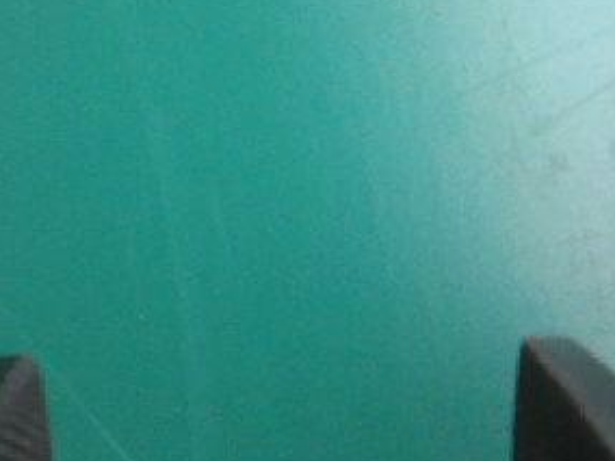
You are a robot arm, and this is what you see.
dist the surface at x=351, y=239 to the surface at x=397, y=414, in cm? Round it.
5 cm
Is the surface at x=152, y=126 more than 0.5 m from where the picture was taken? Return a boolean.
false
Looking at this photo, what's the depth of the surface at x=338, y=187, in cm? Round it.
33 cm
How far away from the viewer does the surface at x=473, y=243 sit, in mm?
325 mm
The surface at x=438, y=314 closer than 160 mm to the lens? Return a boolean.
false
